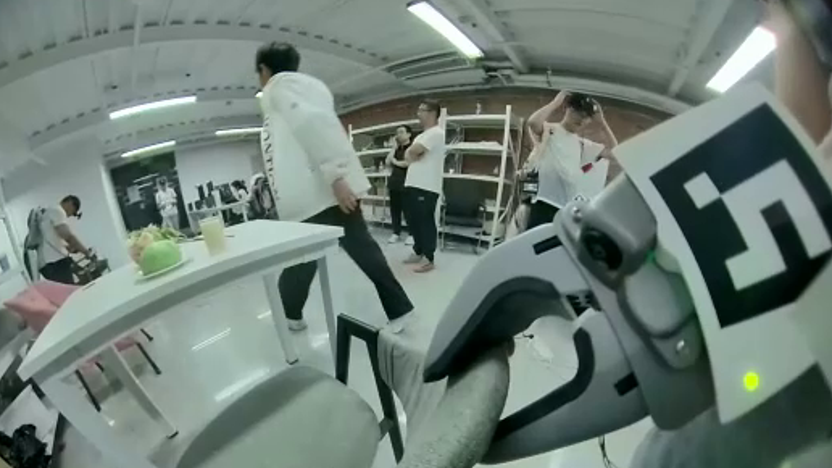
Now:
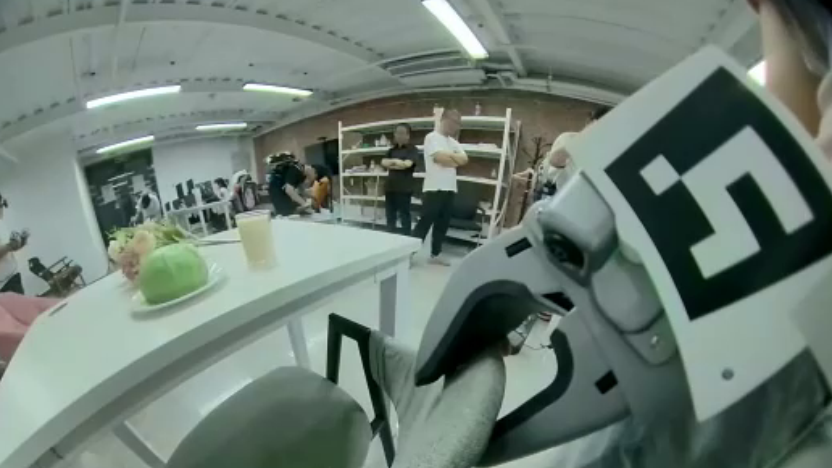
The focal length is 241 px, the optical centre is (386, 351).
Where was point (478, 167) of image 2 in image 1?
[481, 164]
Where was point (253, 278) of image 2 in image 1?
[205, 260]
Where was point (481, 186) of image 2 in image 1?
[484, 183]
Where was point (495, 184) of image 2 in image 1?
[498, 181]
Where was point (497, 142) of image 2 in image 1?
[499, 140]
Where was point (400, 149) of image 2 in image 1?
[403, 149]
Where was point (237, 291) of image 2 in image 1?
[192, 267]
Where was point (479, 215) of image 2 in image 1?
[481, 212]
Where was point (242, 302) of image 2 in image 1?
[190, 272]
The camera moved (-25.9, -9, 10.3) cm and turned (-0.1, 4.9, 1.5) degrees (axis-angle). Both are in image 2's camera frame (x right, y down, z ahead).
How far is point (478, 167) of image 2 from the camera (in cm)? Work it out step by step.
Same point in image 1: (481, 164)
Lens distortion: too large to triangulate
Estimated depth ≈ 295.3 cm
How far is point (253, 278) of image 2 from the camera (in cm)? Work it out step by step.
Same point in image 1: (205, 260)
Lens distortion: too large to triangulate
Estimated depth ≈ 30.8 cm
